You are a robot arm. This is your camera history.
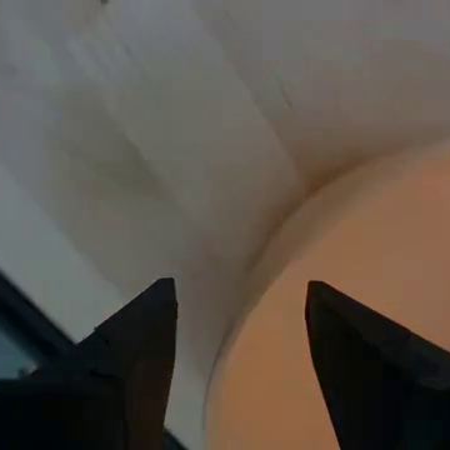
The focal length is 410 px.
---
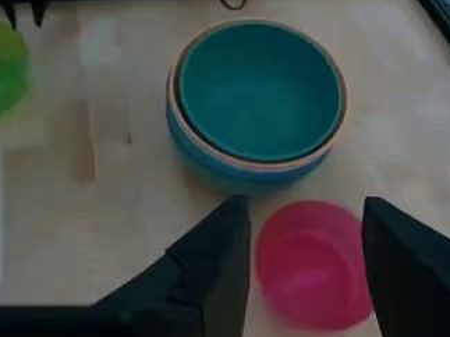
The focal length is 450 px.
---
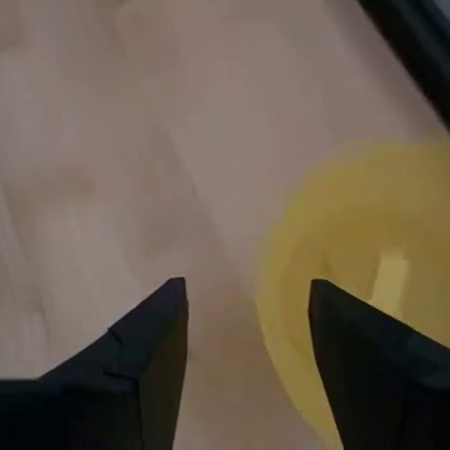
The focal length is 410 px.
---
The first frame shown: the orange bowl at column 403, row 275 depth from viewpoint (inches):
7.1
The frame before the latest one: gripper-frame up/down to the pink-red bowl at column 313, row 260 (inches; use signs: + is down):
8.3
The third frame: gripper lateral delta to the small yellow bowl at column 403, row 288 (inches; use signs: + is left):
-3.0
